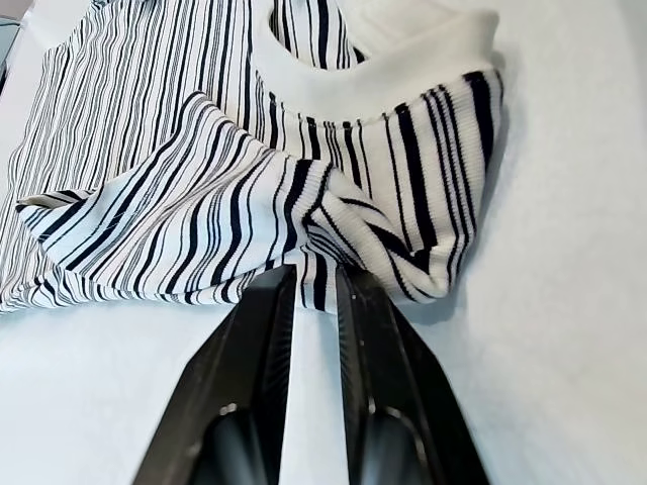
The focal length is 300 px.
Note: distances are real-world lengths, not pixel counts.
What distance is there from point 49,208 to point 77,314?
6.7 cm

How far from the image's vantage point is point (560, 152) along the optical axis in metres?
0.09

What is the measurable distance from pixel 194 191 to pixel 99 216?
0.07 metres

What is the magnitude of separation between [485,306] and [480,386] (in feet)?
0.08

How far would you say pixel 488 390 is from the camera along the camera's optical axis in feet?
0.29

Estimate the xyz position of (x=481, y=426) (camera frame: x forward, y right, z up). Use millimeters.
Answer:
(88, 45, -48)

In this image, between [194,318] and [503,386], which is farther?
[194,318]

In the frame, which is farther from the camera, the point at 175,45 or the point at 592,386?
the point at 175,45

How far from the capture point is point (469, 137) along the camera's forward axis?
95 millimetres

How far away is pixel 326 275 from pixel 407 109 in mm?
63

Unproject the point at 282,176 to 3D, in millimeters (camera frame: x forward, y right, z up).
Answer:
(117, -17, 32)

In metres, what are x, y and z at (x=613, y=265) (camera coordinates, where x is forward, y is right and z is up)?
(0.082, 0.077, -0.002)

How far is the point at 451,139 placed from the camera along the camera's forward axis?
97 mm

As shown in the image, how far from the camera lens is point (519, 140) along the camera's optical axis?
9.8cm

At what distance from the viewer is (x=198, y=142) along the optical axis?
165 millimetres

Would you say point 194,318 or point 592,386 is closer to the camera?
point 592,386

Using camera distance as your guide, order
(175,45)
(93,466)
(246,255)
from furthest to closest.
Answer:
(175,45) → (93,466) → (246,255)

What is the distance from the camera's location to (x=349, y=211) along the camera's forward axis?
0.314 ft

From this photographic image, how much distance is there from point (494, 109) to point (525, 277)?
52 millimetres

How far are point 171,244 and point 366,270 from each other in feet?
0.35

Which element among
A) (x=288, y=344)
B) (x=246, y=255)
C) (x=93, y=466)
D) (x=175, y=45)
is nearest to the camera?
(x=288, y=344)

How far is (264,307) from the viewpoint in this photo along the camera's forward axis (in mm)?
70

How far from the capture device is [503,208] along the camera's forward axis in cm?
9.7
